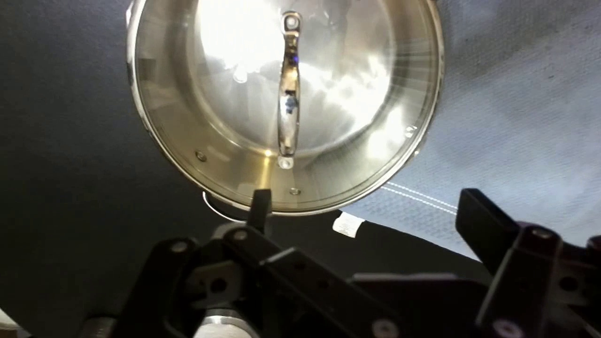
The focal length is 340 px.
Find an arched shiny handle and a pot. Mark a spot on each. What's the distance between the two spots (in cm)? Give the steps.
Arched shiny handle: pixel (288, 100), depth ≈ 21.7 cm
Pot: pixel (316, 142), depth ≈ 41.3 cm
Gap across the image ≈ 2.7 cm
Depth gap = 41.3 − 21.7 = 19.6 cm
Distance = √(gap across the image² + depth gap²) = √(2.7² + 19.6²) = 19.8 cm
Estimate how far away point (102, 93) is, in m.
0.380
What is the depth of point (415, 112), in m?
0.314
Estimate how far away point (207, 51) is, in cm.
35.7
